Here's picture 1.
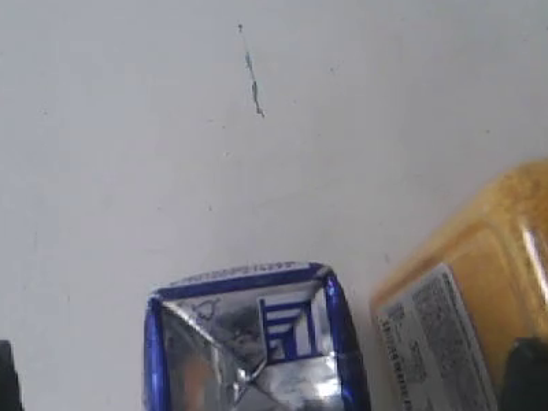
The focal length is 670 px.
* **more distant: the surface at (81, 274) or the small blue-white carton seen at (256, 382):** the surface at (81, 274)
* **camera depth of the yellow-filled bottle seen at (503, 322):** 0.13 metres
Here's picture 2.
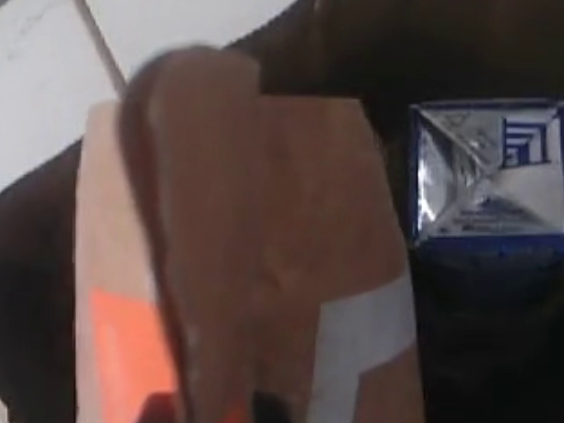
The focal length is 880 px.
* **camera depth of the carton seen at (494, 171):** 0.24 metres
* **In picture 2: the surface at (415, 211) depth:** 0.24 metres
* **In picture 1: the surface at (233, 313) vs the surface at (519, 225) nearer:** the surface at (519, 225)
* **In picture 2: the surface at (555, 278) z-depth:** 0.24 metres
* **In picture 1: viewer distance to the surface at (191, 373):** 0.15 metres
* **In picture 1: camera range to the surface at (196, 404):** 0.15 metres
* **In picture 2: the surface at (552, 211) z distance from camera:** 0.23 metres
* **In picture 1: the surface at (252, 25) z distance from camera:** 0.29 metres
